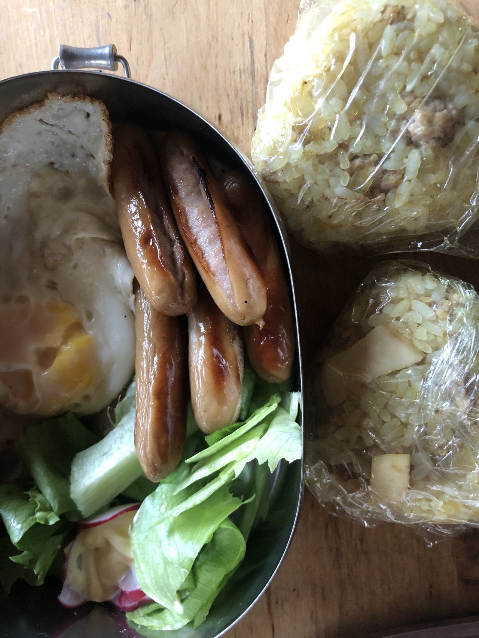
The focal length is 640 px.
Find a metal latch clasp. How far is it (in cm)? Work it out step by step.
Pixel: (90, 58)
Endpoints: (54, 57), (127, 61)
Span in the image = √((127 - 54)² + (61 - 57)²) = 73 px
Actual span ≈ 2.4 cm
Distance = focal length · actual span / span in the image = 640 · 2.4 / 73 = 21.0 cm
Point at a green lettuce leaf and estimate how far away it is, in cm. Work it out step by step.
Pixel: (204, 509)
Endpoints: (139, 625), (283, 393)
Span in the image = √((283 - 139)² + (625 - 393)²) = 273 px
Actual span ≈ 9.4 cm
Distance = focal length · actual span / span in the image = 640 · 9.4 / 273 = 22.0 cm
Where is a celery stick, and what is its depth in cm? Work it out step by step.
Pixel: (104, 468)
Endpoints: (79, 509), (134, 410)
Span in the image = √((134 - 79)² + (509 - 410)²) = 113 px
Actual span ≈ 4.3 cm
Distance = focal length · actual span / span in the image = 640 · 4.3 / 113 = 24.4 cm
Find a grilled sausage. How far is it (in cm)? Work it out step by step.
Pixel: (278, 303)
Endpoints: (240, 173), (280, 381)
Span in the image = √((280 - 240)² + (381 - 173)²) = 212 px
Actual span ≈ 7.2 cm
Distance = focal length · actual span / span in the image = 640 · 7.2 / 212 = 21.7 cm
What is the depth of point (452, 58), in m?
0.19
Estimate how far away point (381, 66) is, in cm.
19.0
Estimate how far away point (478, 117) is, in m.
0.19
